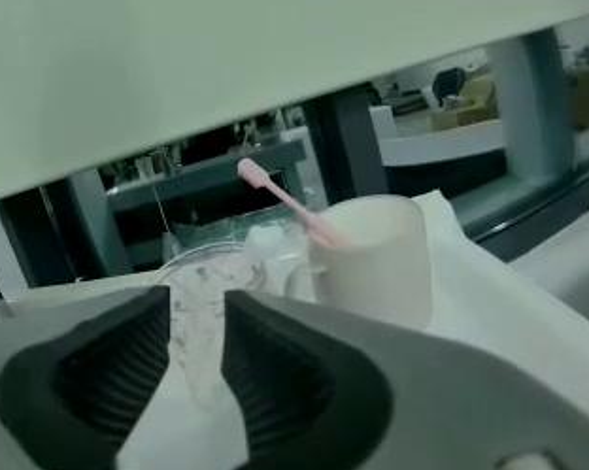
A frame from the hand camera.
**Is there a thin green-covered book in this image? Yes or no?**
No

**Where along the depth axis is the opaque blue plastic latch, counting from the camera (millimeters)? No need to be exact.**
No opaque blue plastic latch in view

